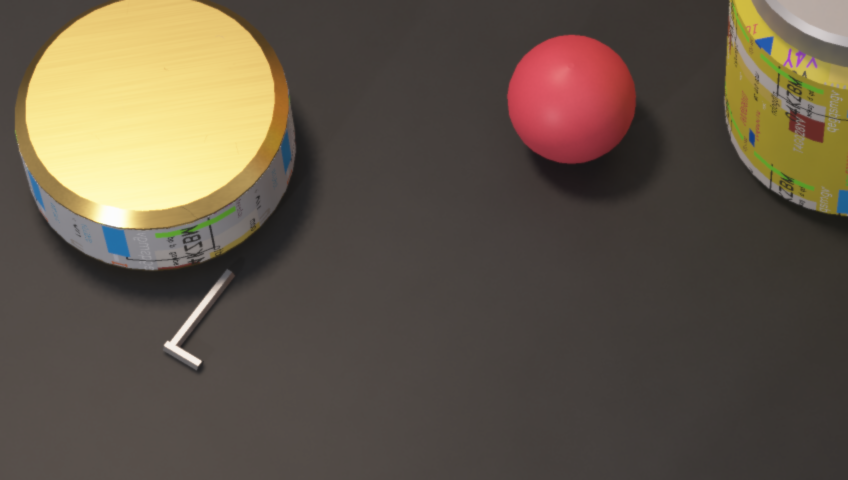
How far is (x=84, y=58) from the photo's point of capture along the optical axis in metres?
1.114

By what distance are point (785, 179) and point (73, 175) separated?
21.8cm

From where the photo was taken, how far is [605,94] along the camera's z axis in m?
1.099

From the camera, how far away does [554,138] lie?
1102mm

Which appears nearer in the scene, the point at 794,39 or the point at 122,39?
the point at 794,39

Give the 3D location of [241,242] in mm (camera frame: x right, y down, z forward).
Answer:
(-57, 1, 1115)

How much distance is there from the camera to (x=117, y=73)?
1111mm

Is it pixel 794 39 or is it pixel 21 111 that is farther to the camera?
pixel 21 111

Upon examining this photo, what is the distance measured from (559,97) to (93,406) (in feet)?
0.559

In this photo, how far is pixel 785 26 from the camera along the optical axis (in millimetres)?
1037

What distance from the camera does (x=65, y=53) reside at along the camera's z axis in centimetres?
111.5

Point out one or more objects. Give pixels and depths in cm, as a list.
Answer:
- can [156,132]: 110.0 cm

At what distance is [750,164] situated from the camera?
1114mm

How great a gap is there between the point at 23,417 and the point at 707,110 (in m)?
0.235

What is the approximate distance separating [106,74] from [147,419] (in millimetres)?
108

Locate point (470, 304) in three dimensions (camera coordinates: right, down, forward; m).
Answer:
(0.014, 0.020, 1.106)

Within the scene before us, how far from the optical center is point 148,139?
1099mm

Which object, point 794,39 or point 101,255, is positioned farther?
point 101,255
